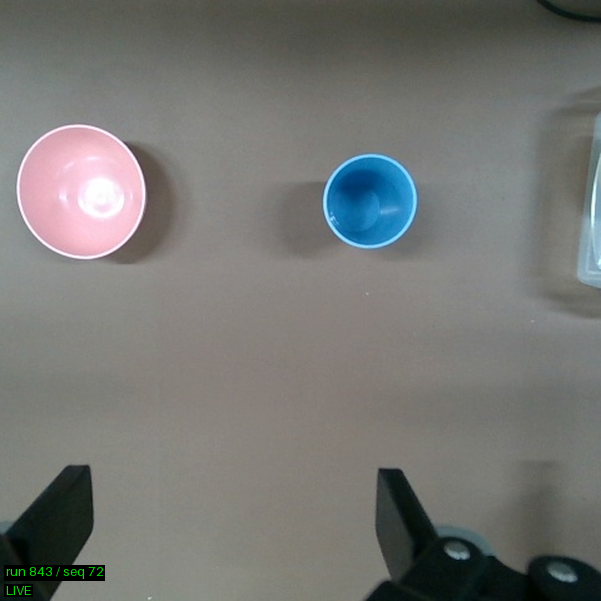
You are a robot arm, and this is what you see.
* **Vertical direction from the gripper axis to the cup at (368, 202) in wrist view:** up
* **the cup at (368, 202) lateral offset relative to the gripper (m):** 0.121 right
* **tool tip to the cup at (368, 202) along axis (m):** 0.382
